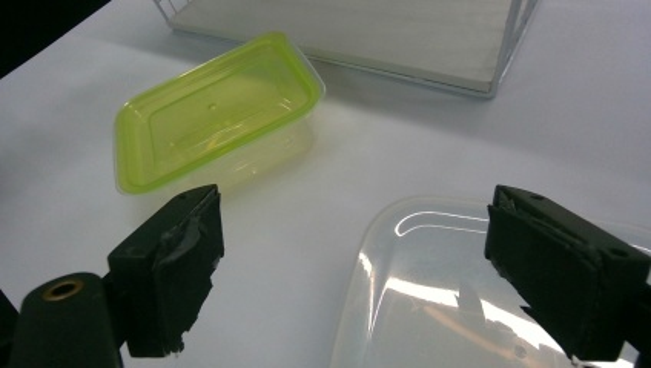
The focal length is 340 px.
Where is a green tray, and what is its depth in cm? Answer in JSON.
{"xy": [215, 112], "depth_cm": 29.7}
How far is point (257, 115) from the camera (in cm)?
29.6
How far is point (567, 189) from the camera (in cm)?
20.6
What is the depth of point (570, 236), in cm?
6.8
